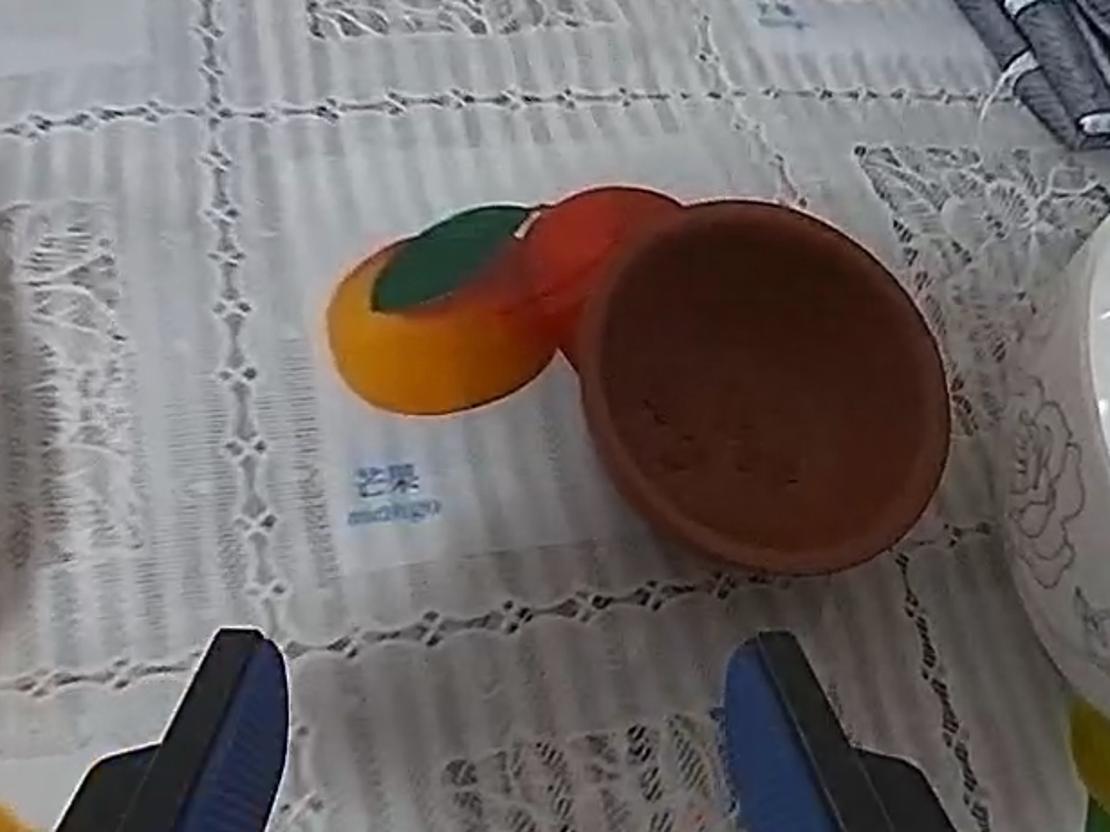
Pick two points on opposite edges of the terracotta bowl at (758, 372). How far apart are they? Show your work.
True span ≈ 7.1 cm
Edge pixels: (621, 249), (903, 531)
Apparent span = √((903 − 621)² + (531 − 249)²) = 399 px
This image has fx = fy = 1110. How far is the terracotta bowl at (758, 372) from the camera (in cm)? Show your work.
Distance = focal length × true span ÷ apparent span = 1110 × 7.1 ÷ 399 = 19.8 cm
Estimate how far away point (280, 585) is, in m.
0.19
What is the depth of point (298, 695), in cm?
17.8
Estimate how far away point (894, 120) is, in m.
0.27
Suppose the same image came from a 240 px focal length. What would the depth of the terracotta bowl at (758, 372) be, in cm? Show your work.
Distance = focal length × true span ÷ apparent span = 240 × 7.1 ÷ 399 = 4.3 cm
